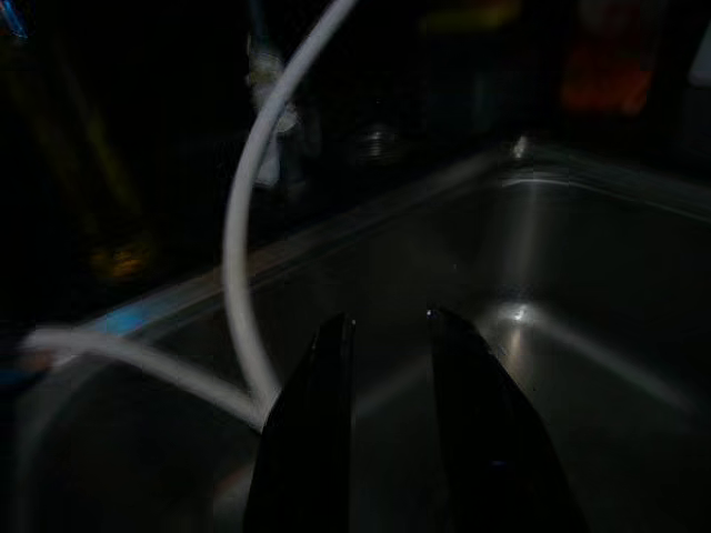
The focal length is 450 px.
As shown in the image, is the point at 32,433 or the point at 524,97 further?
the point at 524,97

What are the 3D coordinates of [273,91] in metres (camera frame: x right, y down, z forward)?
(-0.046, -0.093, 0.243)

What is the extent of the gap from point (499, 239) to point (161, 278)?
0.320 m

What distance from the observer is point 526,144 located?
0.474 metres

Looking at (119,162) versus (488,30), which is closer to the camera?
(119,162)

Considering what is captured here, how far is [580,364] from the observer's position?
1.494ft

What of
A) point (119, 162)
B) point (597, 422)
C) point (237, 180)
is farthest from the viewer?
point (597, 422)

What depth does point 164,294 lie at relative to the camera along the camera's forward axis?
0.304m

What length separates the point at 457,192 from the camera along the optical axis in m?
0.420

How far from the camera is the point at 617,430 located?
15.91 inches

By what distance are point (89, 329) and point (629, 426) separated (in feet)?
1.447

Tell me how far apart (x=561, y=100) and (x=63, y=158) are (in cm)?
45.9

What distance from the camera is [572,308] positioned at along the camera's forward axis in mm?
466

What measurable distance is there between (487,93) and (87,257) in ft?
1.300

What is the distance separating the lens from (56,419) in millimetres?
247

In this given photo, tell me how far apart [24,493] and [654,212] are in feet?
1.551

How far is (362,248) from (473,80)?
0.224 metres

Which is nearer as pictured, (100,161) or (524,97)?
(100,161)

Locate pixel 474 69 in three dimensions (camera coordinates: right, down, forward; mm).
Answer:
(116, -196, 452)

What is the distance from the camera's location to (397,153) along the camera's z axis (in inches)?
17.14

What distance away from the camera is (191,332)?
313mm

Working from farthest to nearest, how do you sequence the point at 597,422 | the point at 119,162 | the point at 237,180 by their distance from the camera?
the point at 597,422 → the point at 119,162 → the point at 237,180

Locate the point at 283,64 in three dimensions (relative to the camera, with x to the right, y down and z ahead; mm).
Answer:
(-54, -144, 324)
